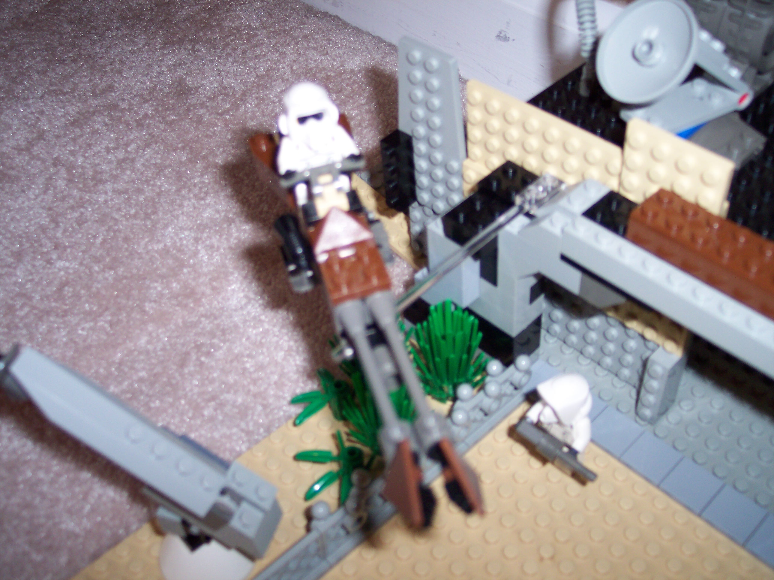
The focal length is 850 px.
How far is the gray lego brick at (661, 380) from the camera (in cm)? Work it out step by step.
Edge pixels: (669, 352), (648, 423)
Actual span ≈ 2.5 cm
Span in pixels = √((669 − 648)² + (423 − 352)²) = 74 px
Distance = focal length × actual span / span in pixels = 850 × 2.5 / 74 = 28.7 cm
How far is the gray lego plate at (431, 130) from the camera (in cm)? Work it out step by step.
Edge pixels: (398, 44), (418, 248)
Actual span ≈ 7.6 cm
Span in pixels = √((418 − 398)² + (248 − 44)²) = 205 px
Distance = focal length × actual span / span in pixels = 850 × 7.6 / 205 = 31.5 cm
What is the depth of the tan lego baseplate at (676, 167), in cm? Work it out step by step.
Edge pixels: (622, 157), (733, 173)
Actual span ≈ 3.1 cm
Span in pixels = √((733 − 622)² + (173 − 157)²) = 112 px
Distance = focal length × actual span / span in pixels = 850 × 3.1 / 112 = 23.5 cm
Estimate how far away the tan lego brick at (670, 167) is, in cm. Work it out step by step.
Edge pixels: (622, 157), (731, 179)
Actual span ≈ 3.1 cm
Span in pixels = √((731 − 622)² + (179 − 157)²) = 111 px
Distance = focal length × actual span / span in pixels = 850 × 3.1 / 111 = 23.7 cm
